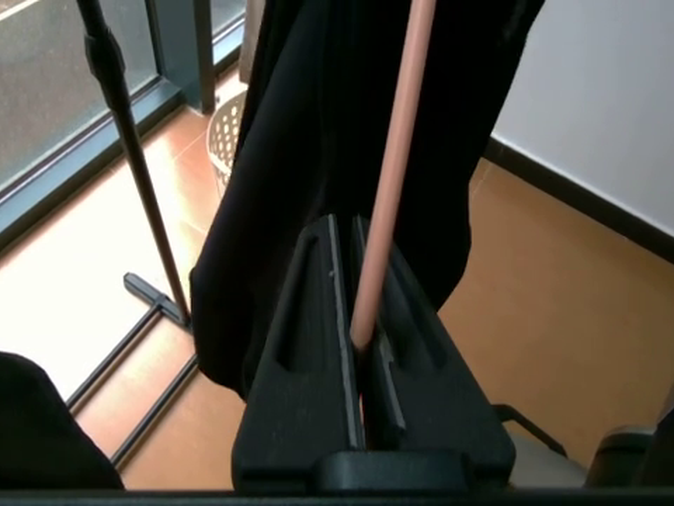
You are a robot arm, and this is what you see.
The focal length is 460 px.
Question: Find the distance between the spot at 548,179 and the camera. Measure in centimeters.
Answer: About 152.1 cm.

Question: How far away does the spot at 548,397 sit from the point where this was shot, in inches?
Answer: 47.6 in, roughly.

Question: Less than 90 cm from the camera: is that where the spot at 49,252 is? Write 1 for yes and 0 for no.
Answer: 0

